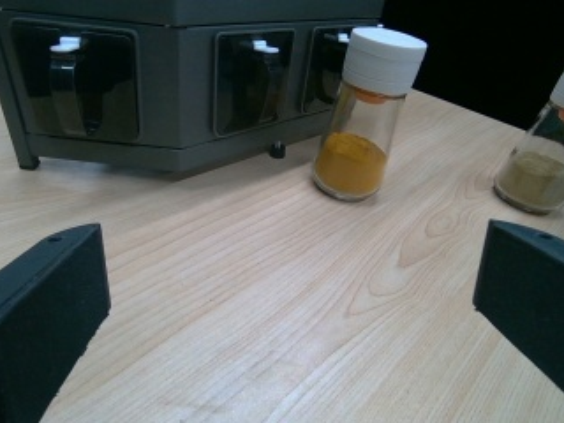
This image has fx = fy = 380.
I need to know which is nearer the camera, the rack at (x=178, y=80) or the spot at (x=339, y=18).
the rack at (x=178, y=80)
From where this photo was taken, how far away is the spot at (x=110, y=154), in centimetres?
36.5 centimetres
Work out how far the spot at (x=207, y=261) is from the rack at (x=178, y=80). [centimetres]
15.8 centimetres
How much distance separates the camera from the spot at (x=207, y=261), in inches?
12.3 inches
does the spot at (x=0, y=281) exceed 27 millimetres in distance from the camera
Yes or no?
yes
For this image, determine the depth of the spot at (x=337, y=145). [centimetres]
39.9 centimetres
